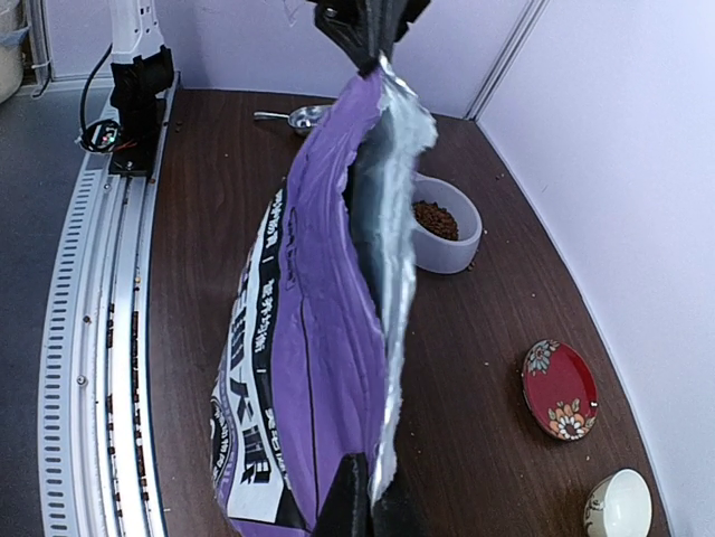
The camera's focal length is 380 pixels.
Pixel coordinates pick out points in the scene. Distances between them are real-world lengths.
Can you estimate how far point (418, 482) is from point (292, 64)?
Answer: That's roughly 74.3cm.
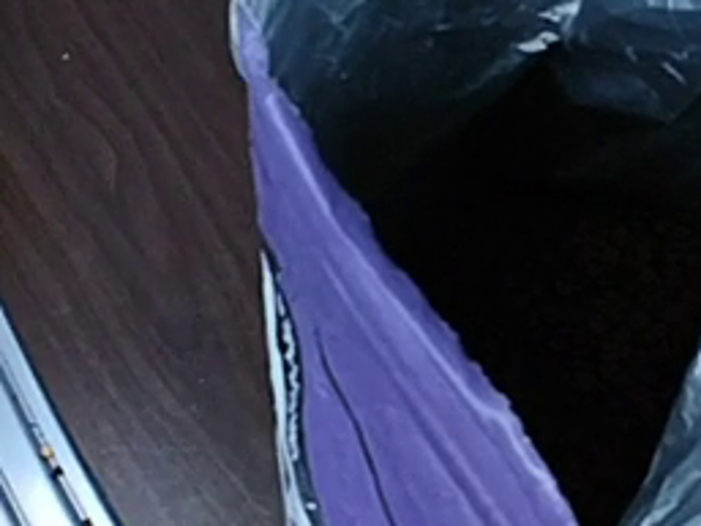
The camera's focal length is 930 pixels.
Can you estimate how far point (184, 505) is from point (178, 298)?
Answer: That's roughly 10.6cm.
